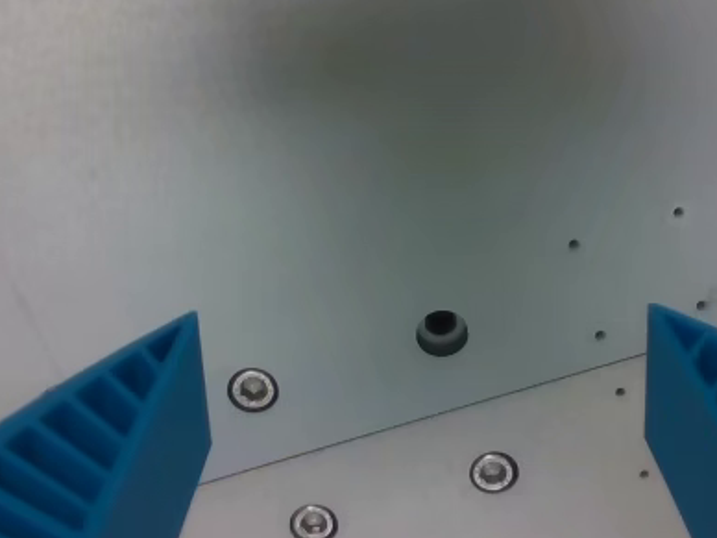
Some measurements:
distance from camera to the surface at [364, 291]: 20.0 inches.
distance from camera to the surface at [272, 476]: 22.0 inches.
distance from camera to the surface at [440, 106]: 18.4 inches.
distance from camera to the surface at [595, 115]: 18.6 inches.
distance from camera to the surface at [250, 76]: 18.1 inches.
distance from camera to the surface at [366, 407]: 21.2 inches.
